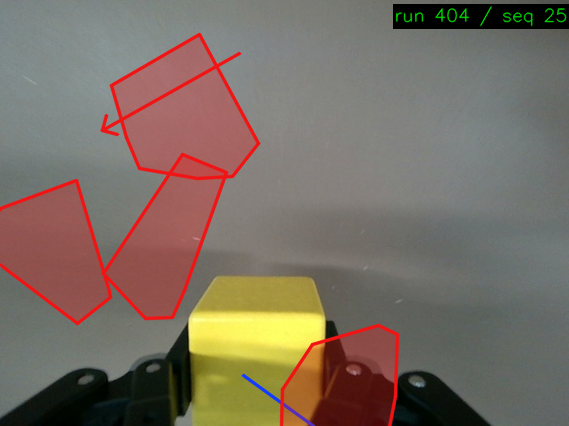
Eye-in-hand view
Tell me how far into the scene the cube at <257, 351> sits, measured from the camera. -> about 130 mm
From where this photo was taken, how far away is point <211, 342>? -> about 128 mm
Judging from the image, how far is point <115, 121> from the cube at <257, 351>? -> about 184 mm
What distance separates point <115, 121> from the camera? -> about 229 mm
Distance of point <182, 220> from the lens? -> about 241 mm
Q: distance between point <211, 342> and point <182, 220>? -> about 129 mm
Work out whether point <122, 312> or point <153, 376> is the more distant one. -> point <122, 312>
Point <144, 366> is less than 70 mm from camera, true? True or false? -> false
